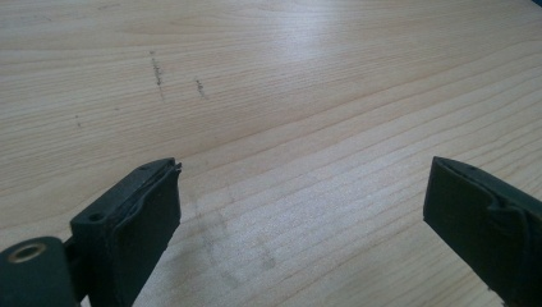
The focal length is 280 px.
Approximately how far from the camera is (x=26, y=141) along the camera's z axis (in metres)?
0.130

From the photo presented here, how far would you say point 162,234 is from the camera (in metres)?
0.082

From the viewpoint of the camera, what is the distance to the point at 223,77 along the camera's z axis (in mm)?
165

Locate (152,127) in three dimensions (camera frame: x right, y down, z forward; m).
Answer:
(-0.061, -0.013, 0.141)

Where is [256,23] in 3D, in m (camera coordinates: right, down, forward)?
(-0.011, -0.092, 0.195)

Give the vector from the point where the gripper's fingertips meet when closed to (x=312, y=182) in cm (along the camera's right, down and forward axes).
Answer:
(1.0, 0.6, 2.2)

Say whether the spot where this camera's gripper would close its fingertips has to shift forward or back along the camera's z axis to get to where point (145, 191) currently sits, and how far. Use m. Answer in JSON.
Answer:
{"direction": "back", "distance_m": 0.041}

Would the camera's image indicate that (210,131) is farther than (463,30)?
No

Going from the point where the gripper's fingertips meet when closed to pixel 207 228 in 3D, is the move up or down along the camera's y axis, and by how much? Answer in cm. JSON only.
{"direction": "down", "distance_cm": 2.4}

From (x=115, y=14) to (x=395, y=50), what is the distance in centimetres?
19.4

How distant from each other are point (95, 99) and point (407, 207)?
0.169 metres

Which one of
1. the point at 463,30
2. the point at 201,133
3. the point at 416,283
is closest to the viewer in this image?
the point at 416,283

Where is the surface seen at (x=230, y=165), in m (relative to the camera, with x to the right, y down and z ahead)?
(-0.020, 0.006, 0.135)

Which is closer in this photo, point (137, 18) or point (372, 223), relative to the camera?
point (372, 223)

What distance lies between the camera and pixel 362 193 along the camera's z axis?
13.5 cm

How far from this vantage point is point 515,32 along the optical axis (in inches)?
8.80

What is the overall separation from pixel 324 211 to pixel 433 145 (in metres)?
0.079

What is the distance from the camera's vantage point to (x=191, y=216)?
12.0 cm

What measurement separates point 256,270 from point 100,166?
0.085 meters

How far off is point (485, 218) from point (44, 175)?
164 mm

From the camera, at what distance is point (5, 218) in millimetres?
112

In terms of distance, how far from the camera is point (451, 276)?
11.8 cm

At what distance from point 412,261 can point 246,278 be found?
72 millimetres

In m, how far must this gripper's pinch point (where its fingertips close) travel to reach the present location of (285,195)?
0.021

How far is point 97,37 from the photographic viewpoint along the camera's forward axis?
0.562ft

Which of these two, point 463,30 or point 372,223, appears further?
point 463,30

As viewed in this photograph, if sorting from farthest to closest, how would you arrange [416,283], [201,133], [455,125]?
1. [455,125]
2. [201,133]
3. [416,283]
